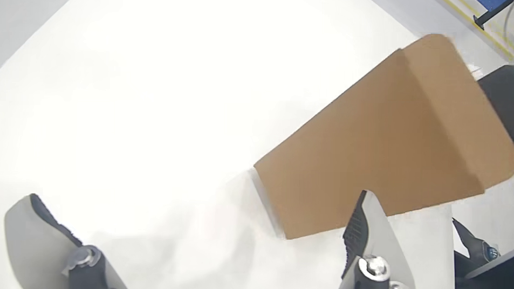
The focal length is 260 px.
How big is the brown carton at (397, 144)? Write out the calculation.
Real span ≈ 17.0 cm
Opposite edges: (275, 213), (485, 96)
Apparent span = √((485 − 275)² + (213 − 96)²) = 240 px
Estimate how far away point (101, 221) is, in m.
0.211
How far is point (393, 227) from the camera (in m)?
0.339
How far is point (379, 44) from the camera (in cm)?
47.1
